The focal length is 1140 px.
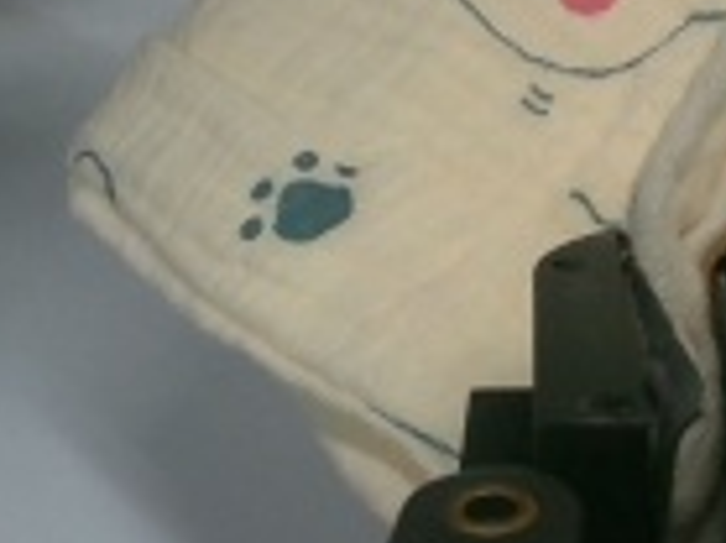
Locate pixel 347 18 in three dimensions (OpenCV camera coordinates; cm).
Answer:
(-0.2, -3.7, 16.8)

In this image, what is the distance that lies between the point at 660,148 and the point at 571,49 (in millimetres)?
42

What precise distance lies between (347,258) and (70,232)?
0.511 feet

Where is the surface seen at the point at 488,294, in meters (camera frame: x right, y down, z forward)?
(0.014, 0.003, 0.126)

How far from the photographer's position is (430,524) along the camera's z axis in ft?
0.229

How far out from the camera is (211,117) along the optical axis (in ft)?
0.554

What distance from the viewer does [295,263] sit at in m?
0.142

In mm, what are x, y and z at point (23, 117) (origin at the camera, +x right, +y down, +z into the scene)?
(-85, -40, 312)

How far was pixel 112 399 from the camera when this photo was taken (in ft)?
0.811

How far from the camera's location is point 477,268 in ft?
0.424

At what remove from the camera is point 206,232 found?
0.154 meters

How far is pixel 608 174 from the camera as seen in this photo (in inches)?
5.11

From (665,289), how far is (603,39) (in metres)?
0.056

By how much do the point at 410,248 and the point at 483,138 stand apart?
0.018m

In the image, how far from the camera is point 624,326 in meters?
0.089

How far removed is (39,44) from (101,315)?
0.339ft

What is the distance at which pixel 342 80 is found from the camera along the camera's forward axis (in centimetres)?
16.3
